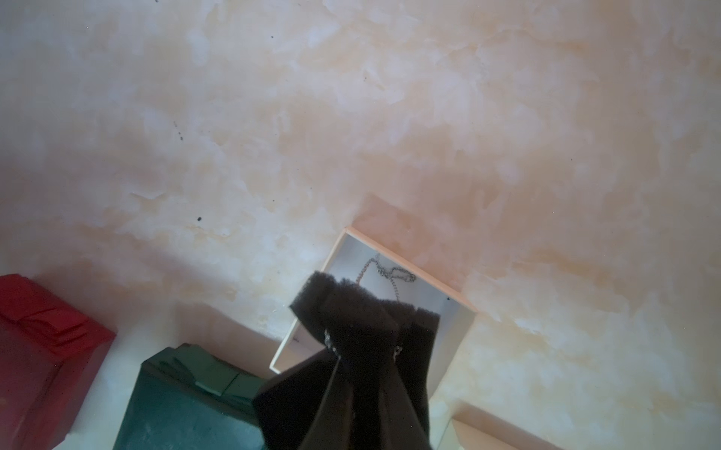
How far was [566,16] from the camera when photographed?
16.5 cm

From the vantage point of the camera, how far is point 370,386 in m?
0.07

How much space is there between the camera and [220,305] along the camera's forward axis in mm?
174

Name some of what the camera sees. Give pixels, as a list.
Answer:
- necklace [395,274]
- red box [46,342]

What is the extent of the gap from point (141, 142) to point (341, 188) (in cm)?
14.6

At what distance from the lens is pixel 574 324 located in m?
0.16

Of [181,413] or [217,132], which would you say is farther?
[217,132]

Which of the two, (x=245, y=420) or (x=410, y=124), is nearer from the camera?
(x=245, y=420)

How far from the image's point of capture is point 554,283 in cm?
16.3

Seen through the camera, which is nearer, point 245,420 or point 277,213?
point 245,420

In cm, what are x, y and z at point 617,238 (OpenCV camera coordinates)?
(16.4, 1.3, 16.1)

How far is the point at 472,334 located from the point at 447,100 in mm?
145

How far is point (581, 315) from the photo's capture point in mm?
162

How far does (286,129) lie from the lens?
173mm

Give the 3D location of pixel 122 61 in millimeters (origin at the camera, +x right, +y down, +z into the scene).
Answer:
(-171, -104, 180)

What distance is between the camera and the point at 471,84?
0.17m

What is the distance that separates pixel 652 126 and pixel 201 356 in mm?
315

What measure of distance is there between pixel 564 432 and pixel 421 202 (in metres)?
0.16
